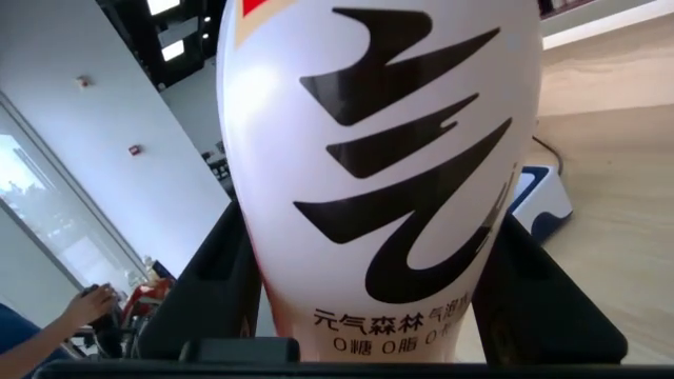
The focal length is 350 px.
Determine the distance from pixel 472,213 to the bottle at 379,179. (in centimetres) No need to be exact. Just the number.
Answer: 2
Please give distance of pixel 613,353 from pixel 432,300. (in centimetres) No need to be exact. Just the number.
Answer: 3
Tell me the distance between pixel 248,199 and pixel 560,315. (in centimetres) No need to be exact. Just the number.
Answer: 7
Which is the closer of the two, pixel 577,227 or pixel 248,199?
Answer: pixel 248,199
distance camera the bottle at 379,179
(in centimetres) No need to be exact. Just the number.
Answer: 6
